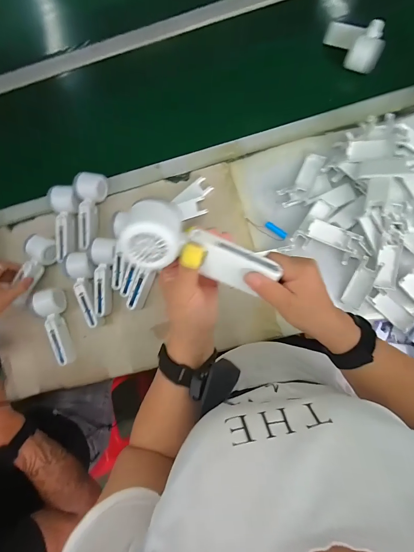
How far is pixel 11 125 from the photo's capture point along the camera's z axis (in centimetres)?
111.6

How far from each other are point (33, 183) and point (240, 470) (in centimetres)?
141.0

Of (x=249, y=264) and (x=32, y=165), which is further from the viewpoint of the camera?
(x=32, y=165)

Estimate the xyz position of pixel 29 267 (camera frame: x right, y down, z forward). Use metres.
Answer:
(-0.380, -0.017, 0.614)

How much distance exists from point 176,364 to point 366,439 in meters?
0.194

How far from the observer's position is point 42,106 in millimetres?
1184

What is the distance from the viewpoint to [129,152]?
1.507 metres

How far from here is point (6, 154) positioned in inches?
44.40

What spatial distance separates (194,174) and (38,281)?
431 mm

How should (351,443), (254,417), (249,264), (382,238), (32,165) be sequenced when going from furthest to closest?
(32,165) → (382,238) → (249,264) → (254,417) → (351,443)

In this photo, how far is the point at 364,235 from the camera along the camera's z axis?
56.5cm

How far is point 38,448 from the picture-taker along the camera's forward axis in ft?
1.679

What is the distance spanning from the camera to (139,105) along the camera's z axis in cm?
141.1

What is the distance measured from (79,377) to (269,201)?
559mm

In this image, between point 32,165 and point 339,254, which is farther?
point 32,165

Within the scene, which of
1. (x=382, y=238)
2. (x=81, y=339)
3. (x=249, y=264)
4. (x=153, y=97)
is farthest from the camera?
(x=153, y=97)

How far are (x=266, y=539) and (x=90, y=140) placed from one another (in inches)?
62.43

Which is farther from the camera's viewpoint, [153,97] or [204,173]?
[153,97]

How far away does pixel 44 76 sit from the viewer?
704mm

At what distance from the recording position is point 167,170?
2.110 feet

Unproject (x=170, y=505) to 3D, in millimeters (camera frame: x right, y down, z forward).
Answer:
(-28, 173, 216)

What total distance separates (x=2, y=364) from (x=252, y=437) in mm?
643

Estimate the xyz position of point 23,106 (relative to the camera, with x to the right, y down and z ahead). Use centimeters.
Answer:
(-72.6, -66.8, 113.0)
